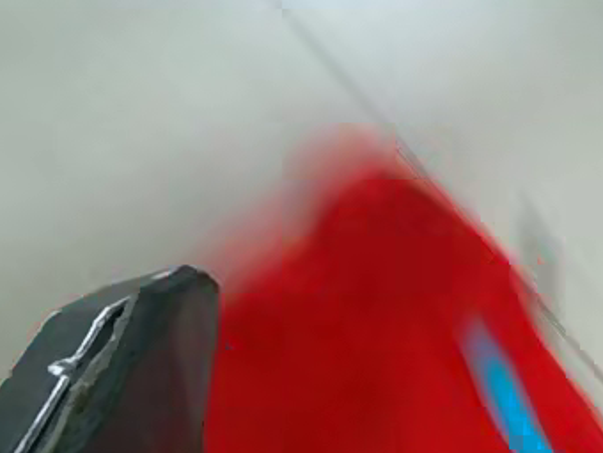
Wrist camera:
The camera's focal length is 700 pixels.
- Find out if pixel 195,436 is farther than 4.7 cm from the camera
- Yes
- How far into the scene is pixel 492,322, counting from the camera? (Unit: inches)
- 7.4 in
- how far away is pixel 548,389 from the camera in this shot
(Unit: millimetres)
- 182 mm
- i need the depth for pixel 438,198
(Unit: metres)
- 0.206 m
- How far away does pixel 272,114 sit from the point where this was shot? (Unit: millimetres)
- 209 mm
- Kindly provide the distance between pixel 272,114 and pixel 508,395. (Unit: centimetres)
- 10.4 cm
